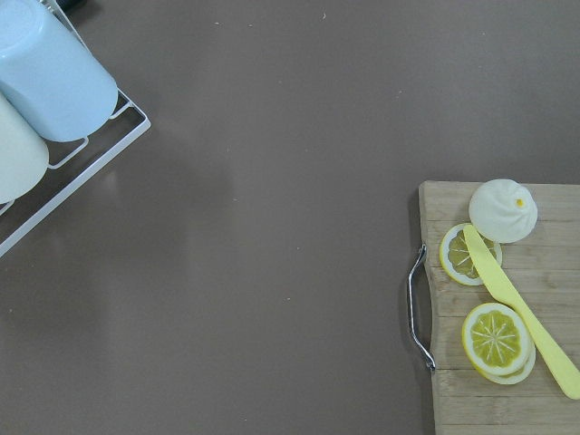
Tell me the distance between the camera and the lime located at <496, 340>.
In this image, the depth of the lime located at <496, 340> is roughly 14.1 in.

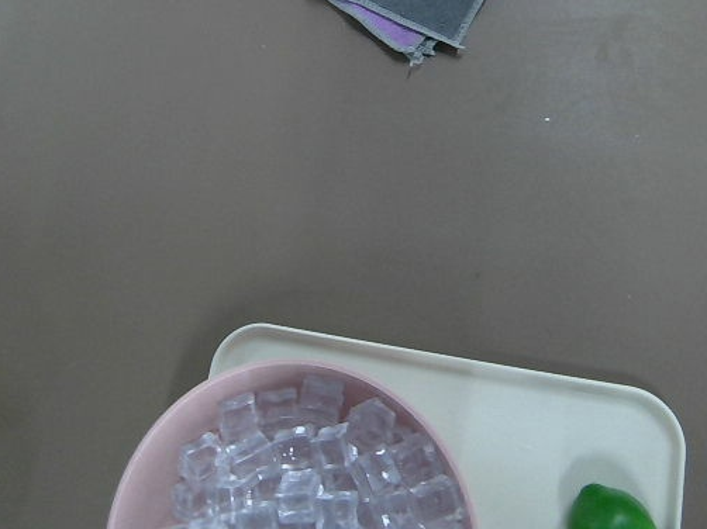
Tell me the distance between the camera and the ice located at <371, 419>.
In this image, the depth of the ice located at <371, 419> is roughly 14.8 in.

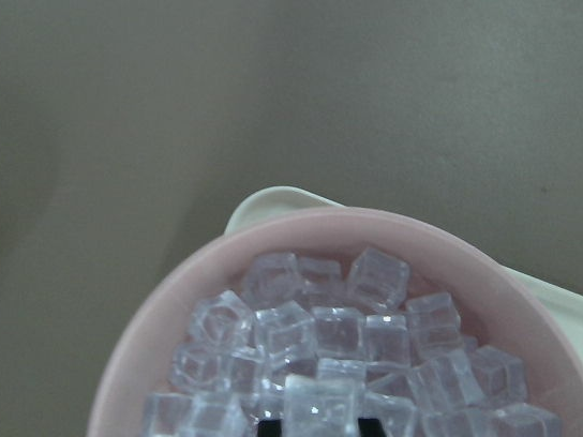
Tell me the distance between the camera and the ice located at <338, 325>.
In this image, the depth of the ice located at <338, 325> is roughly 9.4 in.

